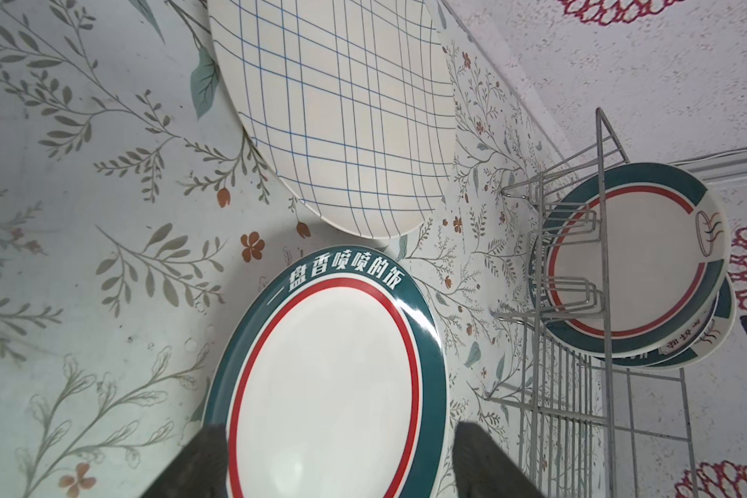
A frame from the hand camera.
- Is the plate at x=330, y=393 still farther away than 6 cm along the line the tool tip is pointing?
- yes
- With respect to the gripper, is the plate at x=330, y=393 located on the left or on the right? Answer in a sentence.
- The side of the gripper that the plate at x=330, y=393 is on is the left.
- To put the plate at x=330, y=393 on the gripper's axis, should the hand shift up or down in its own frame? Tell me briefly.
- Move down.
